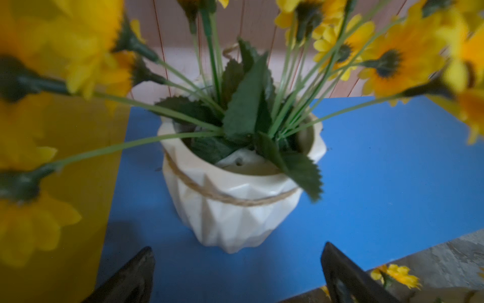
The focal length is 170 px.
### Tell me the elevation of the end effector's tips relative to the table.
2.9 centimeters

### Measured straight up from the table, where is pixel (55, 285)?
2.7 centimeters

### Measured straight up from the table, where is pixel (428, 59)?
10.9 centimeters

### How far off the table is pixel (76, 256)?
2.0 centimeters

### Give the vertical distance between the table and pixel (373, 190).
0.0 centimeters

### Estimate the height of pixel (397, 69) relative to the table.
10.1 centimeters

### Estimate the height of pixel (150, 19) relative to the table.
2.9 centimeters

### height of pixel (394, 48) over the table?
10.7 centimeters

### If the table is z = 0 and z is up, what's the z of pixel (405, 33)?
11.3 centimeters

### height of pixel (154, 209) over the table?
0.0 centimeters

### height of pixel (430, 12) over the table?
12.2 centimeters

